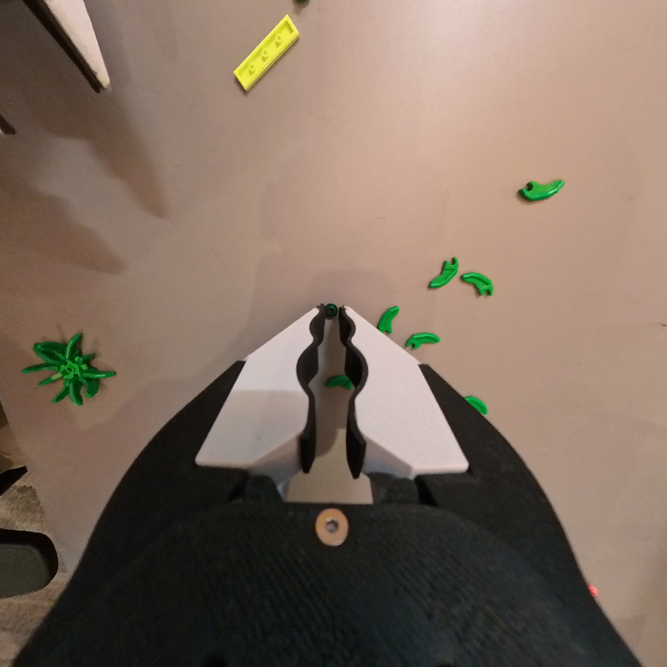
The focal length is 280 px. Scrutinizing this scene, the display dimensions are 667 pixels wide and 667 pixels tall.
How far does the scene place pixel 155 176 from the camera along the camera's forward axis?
14.4 centimetres

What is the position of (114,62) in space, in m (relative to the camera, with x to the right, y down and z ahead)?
(-0.101, -0.125, 0.129)

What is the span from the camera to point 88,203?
14.9cm

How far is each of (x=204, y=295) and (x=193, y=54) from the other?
111mm

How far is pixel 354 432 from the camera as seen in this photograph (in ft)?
0.234

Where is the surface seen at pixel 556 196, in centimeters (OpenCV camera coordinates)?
(11.0, -6.8, 13.8)

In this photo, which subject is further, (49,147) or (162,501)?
(49,147)

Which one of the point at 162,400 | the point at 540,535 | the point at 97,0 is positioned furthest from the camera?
the point at 162,400

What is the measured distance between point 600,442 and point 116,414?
319mm

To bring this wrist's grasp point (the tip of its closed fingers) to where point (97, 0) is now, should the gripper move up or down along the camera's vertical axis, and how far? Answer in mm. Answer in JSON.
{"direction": "up", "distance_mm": 131}

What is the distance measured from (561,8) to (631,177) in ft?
0.258

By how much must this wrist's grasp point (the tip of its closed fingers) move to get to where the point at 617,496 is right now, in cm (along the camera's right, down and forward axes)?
(19.5, 12.6, 3.9)

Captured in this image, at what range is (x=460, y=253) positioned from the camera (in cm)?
14.8

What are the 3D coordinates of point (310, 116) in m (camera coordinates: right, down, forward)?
(-0.011, -0.103, 0.132)

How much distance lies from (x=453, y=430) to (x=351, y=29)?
0.546 ft

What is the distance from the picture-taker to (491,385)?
17.1 centimetres

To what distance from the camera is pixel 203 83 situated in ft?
0.427

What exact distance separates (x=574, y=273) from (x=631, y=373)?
0.074m

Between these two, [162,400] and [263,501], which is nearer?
[263,501]

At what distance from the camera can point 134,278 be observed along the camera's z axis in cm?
16.1

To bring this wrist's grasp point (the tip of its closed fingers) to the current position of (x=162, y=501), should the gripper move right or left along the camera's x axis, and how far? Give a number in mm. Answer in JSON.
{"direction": "left", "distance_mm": 35}

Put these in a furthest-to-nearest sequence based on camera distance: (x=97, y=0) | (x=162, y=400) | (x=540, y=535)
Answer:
(x=162, y=400)
(x=97, y=0)
(x=540, y=535)

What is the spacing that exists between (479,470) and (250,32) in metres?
0.188

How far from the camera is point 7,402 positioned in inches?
7.50

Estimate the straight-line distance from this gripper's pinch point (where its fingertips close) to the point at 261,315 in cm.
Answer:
4.4

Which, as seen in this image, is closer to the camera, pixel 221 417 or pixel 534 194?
pixel 221 417

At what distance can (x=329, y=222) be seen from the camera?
0.147 meters
